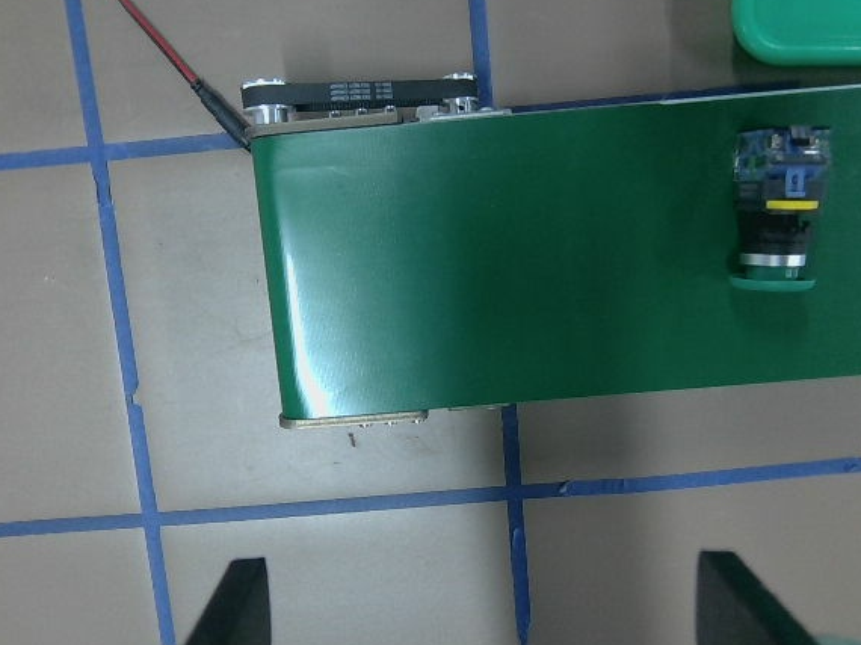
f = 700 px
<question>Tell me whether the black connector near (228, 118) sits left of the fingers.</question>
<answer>Yep.</answer>
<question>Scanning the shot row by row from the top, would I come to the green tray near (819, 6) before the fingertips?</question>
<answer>Yep.</answer>
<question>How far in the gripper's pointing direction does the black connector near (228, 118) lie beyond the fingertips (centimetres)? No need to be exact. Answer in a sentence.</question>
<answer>The remaining forward travel before the fingers are even with the black connector near (228, 118) is 27cm.</answer>
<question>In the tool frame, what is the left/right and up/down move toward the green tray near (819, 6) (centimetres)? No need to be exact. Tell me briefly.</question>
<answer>Move the gripper 22cm to the right and 21cm up.</answer>
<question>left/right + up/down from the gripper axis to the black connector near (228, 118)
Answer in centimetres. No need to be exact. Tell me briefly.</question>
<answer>You'd move 13cm to the left and 15cm up.</answer>
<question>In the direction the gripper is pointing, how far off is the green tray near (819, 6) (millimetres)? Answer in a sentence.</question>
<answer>Along the tool axis, the green tray near (819, 6) sits beyond the tool tip by 273mm.</answer>
